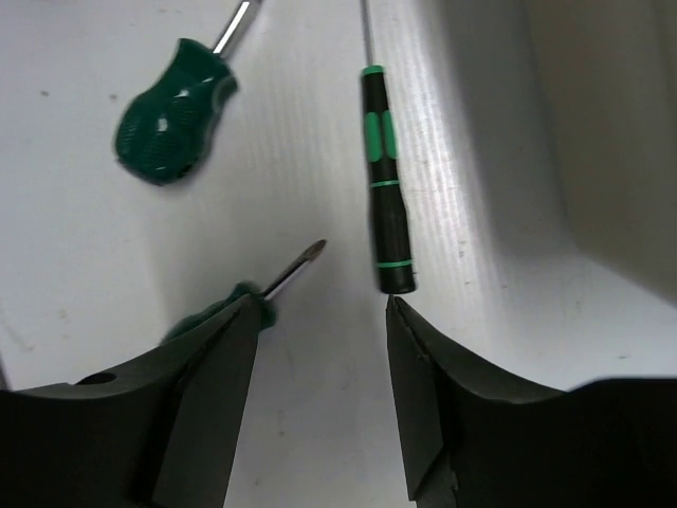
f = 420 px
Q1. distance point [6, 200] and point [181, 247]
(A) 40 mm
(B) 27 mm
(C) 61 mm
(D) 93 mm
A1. D

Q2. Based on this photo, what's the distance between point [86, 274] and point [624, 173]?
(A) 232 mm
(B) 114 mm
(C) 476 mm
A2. A

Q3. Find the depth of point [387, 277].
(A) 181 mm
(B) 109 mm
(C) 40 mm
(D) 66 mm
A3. A

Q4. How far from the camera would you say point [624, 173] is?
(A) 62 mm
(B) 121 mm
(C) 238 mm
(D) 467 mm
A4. B

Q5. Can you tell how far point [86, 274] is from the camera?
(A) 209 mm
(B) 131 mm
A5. A

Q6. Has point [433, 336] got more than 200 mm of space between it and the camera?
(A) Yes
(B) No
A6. B

